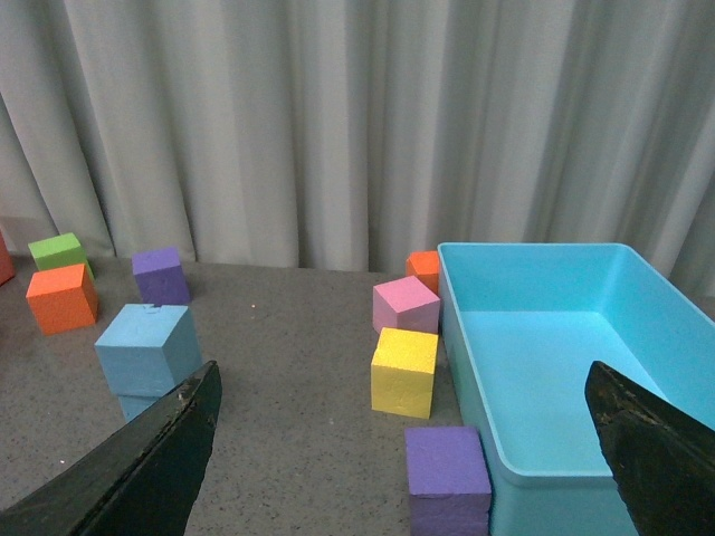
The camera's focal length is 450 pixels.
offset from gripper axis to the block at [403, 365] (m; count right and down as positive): (0.03, 0.22)
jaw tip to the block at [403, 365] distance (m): 0.33
